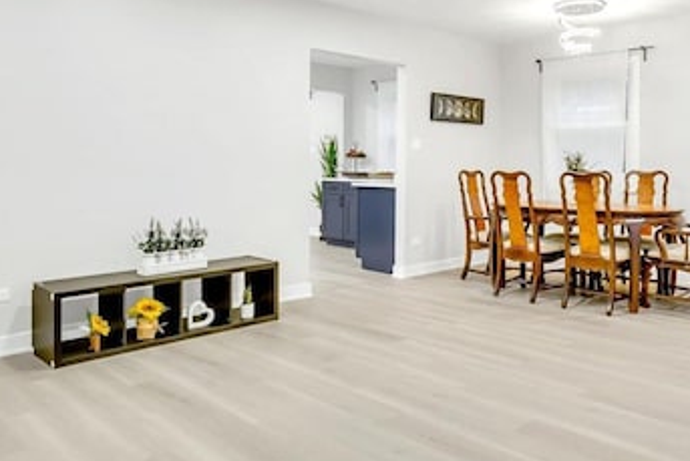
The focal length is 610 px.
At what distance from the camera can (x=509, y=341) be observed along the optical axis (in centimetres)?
397

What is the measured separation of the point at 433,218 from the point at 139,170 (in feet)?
10.8

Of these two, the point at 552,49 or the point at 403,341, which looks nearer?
the point at 403,341

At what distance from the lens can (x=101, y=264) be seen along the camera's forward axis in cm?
430

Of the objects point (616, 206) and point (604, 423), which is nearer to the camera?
point (604, 423)

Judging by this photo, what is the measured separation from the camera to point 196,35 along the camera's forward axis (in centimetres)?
460

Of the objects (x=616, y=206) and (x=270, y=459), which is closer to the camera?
(x=270, y=459)

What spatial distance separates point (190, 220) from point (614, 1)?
4008mm

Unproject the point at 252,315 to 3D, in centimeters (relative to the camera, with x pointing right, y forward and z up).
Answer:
(-65, 458, -60)

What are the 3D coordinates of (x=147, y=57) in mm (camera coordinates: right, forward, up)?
(-1367, 4376, 1226)

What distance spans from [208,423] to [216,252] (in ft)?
7.09

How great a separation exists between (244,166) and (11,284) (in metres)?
1.78

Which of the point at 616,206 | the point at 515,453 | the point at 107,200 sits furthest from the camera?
the point at 616,206

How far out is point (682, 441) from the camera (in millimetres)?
2473

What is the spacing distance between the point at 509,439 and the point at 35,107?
3.37 meters

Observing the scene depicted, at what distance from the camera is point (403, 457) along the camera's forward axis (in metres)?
2.45

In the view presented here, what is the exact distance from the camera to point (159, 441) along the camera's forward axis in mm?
2672

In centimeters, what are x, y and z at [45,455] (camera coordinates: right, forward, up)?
(-116, 259, -87)

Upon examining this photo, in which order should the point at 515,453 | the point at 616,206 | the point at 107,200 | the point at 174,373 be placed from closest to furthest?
the point at 515,453 < the point at 174,373 < the point at 107,200 < the point at 616,206

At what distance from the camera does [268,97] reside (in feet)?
16.5

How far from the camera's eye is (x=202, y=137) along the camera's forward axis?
4.69m

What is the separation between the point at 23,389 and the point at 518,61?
19.1ft

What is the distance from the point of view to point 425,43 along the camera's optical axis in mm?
6311
